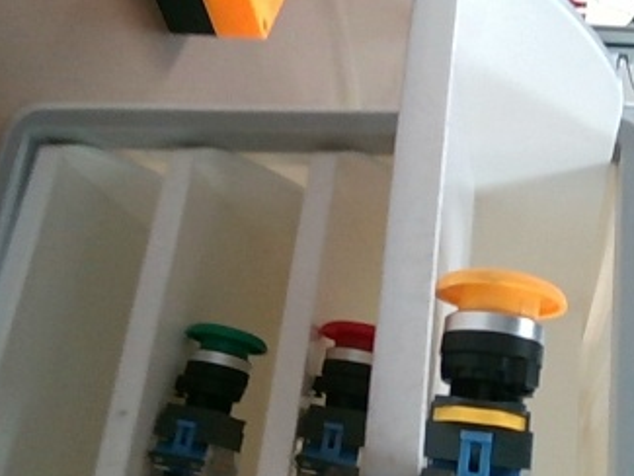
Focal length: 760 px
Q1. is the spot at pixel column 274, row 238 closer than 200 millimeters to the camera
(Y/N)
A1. N

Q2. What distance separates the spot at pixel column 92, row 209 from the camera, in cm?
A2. 39 centimeters

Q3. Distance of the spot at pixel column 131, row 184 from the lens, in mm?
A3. 391 millimeters

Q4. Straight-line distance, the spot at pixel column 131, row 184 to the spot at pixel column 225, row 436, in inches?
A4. 5 inches

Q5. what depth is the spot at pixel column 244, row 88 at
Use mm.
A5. 617 millimeters

